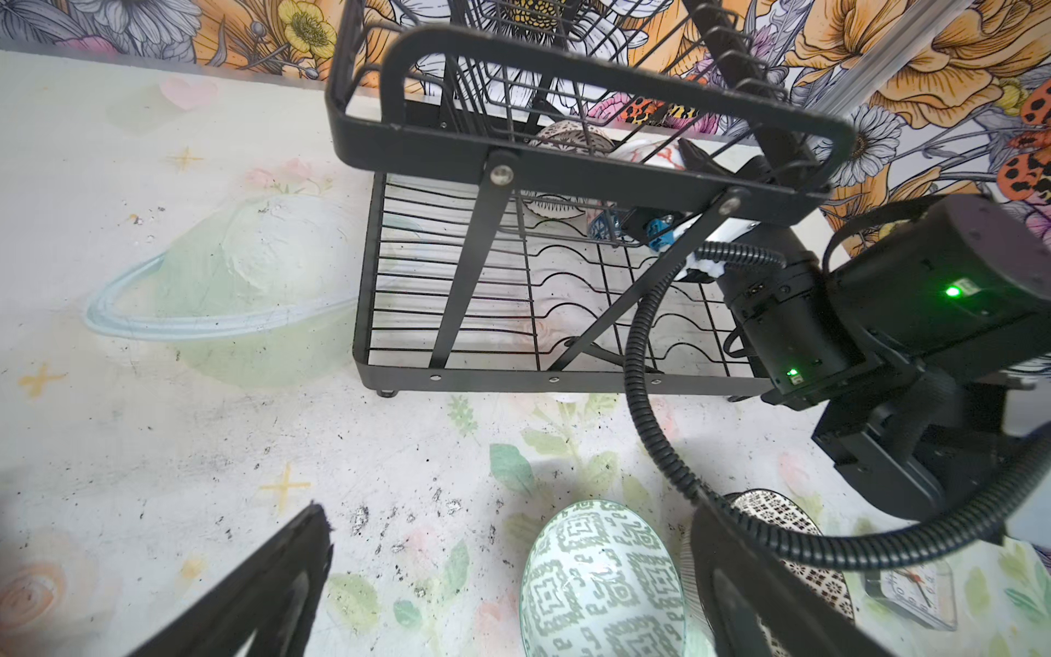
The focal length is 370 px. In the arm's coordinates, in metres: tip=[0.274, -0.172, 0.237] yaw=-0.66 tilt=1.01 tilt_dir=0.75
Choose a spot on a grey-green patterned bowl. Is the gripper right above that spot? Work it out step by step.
Grey-green patterned bowl: at (600, 580)
Spot straight below the gripper: (434, 541)
Offset right in the image ≈ 0.131 m
Offset up in the image ≈ -0.025 m
Image right, in the arm's axes = (cos(yaw), sin(yaw)) = (cos(-0.66), sin(-0.66)) = (0.790, -0.613)
Image up, in the arm's axes = (-sin(yaw), cos(yaw)) = (0.613, 0.790)
Move = offset right × image right + offset up × image up = 0.131 × (0.790, -0.613) + (-0.025) × (0.613, 0.790) = (0.088, -0.100) m
Goal = tip + move = (0.274, -0.172) + (0.088, -0.100) = (0.362, -0.272) m
Distance to move = √(0.088² + (-0.100)²) = 0.133 m
Lined up (within 0.02 m)? 0.133 ≥ 0.02, so no
